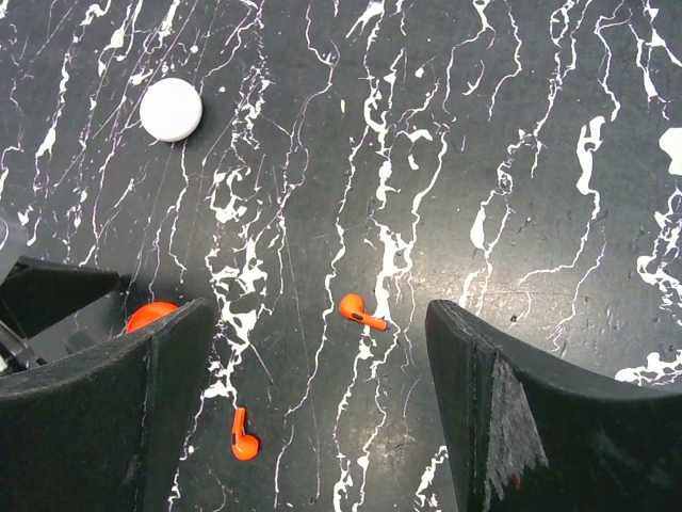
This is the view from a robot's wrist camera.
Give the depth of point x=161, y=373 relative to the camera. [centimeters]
10.3 centimeters.
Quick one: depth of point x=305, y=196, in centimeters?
30.4 centimeters.
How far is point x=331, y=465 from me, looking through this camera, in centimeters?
27.1 centimeters.
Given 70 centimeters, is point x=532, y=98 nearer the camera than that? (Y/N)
Y.
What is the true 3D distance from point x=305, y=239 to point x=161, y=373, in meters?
0.201 meters.
